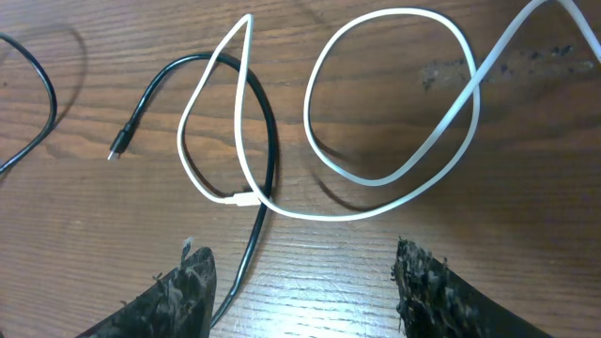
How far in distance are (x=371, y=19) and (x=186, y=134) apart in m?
0.148

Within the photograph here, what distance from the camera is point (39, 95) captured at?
276mm

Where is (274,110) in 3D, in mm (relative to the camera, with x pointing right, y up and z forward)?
(-15, 38, 202)

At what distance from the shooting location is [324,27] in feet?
0.652

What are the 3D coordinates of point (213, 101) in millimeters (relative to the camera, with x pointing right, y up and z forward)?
(-60, 47, 218)

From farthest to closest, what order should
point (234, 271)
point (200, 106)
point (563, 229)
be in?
1. point (200, 106)
2. point (234, 271)
3. point (563, 229)

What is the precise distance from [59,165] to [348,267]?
0.830ft

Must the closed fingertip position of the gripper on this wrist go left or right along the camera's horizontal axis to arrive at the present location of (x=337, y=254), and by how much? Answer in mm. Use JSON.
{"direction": "right", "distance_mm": 24}

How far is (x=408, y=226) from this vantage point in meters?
0.169

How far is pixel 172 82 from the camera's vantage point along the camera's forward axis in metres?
0.231

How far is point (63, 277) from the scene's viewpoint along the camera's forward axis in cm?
24.1

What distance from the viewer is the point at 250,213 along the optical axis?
19.9cm

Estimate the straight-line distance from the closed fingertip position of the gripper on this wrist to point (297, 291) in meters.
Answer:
0.097

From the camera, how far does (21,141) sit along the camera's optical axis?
0.276 metres

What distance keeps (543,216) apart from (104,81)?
0.317 m

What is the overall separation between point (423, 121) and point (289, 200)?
9.2 cm

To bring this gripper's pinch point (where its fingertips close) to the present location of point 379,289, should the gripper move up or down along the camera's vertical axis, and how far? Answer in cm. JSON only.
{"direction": "down", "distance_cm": 3.3}

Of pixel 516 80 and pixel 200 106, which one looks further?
pixel 200 106

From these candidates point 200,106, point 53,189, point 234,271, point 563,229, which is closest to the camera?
point 563,229

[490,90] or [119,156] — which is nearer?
[490,90]

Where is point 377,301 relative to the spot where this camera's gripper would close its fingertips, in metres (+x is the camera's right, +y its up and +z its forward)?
(0.044, -0.040, 0.074)

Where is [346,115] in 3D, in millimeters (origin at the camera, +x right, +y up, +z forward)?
(30, 32, 187)

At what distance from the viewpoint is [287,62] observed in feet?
0.668

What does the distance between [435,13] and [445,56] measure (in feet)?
0.090

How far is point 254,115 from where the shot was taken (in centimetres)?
20.6

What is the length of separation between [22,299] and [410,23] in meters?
0.362

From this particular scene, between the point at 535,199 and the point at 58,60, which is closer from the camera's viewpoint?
the point at 535,199
